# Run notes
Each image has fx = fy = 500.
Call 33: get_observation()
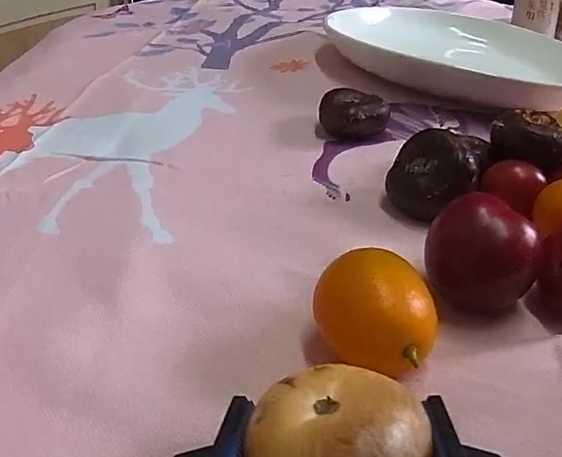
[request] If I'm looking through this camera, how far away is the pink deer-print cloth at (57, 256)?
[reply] 18.6 centimetres
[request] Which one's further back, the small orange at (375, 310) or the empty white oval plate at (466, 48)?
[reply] the empty white oval plate
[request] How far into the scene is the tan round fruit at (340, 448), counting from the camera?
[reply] 8.9 centimetres
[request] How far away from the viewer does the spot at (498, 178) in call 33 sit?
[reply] 21.2 centimetres
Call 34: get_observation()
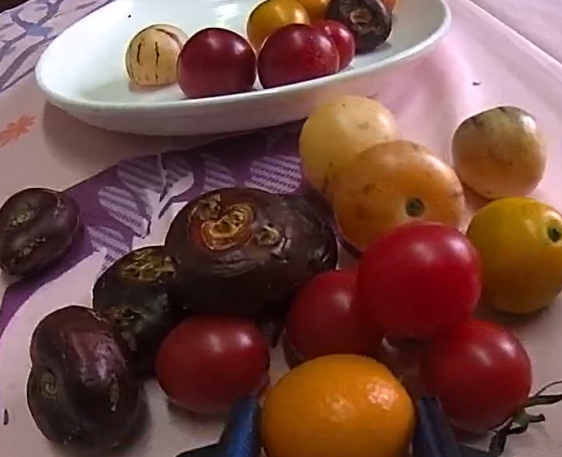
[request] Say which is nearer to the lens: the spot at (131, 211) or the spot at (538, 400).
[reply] the spot at (538, 400)
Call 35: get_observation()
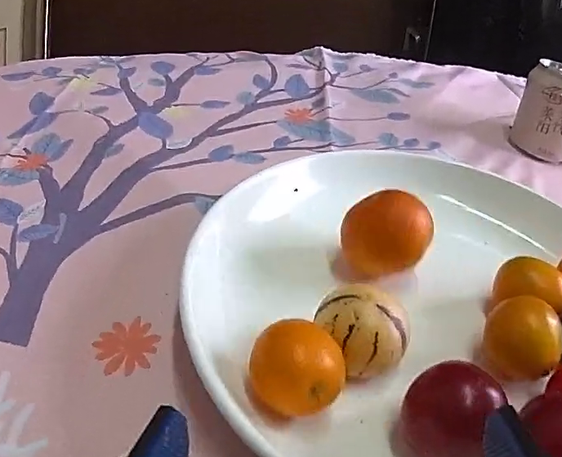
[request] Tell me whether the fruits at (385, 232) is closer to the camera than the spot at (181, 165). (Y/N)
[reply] Y
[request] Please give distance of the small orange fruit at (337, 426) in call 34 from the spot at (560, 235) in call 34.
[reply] 9.0 centimetres
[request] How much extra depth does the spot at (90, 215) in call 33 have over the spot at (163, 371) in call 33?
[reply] 7.0 centimetres
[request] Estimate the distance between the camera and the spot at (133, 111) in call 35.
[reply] 42.5 centimetres
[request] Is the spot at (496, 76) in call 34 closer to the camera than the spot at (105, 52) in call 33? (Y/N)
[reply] Y
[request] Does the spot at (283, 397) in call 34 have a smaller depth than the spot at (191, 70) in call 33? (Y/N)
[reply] Y
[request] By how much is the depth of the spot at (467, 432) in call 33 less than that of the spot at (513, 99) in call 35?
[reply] 43.6 centimetres
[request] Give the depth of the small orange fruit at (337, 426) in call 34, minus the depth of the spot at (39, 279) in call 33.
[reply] -7.4 centimetres
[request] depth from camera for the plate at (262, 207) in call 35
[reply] 27.0 centimetres
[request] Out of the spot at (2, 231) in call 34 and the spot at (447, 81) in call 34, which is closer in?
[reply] the spot at (2, 231) in call 34
